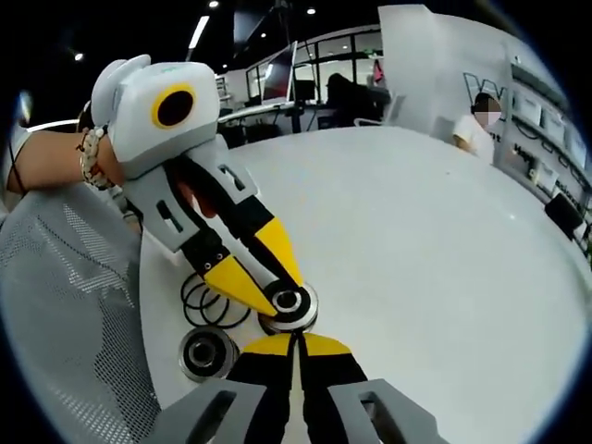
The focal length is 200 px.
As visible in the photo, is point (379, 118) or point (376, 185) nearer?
point (376, 185)

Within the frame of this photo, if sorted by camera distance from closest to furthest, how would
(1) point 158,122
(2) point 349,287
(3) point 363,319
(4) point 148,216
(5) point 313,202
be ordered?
1. (1) point 158,122
2. (4) point 148,216
3. (3) point 363,319
4. (2) point 349,287
5. (5) point 313,202

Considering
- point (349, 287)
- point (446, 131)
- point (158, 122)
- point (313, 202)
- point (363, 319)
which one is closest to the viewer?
point (158, 122)

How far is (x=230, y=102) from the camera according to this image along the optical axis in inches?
124.49

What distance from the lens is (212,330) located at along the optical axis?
0.109 m

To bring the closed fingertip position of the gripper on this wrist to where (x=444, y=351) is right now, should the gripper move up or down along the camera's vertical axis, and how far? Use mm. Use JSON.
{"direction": "down", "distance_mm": 23}

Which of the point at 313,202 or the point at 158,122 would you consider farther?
the point at 313,202

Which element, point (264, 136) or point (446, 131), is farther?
point (264, 136)

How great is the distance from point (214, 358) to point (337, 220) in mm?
177

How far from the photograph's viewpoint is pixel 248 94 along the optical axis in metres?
3.258

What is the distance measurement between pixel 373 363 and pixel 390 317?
0.123 feet

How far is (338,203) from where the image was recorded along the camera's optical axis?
24.0cm

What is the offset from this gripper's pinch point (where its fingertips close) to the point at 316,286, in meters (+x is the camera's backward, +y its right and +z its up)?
(-0.027, 0.011, 0.021)

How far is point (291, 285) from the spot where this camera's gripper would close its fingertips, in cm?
3.0

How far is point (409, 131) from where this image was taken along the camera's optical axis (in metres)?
0.644

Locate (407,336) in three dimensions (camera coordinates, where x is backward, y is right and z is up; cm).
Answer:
(-11.1, 7.8, -7.2)

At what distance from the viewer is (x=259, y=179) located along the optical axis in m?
0.306

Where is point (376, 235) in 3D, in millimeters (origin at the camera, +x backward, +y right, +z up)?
(-191, 81, 0)

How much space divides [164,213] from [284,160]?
12.13 inches

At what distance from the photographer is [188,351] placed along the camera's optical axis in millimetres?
97

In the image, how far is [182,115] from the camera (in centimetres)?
7.9

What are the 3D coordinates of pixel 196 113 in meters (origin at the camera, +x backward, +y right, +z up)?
(-0.086, -0.059, 0.071)

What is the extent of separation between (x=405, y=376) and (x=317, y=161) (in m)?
0.356

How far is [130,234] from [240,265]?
248mm

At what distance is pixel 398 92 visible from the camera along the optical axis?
1304 millimetres

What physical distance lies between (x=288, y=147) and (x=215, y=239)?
15.69 inches

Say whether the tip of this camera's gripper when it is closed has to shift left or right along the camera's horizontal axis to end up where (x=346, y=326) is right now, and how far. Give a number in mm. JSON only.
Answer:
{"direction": "right", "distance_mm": 30}
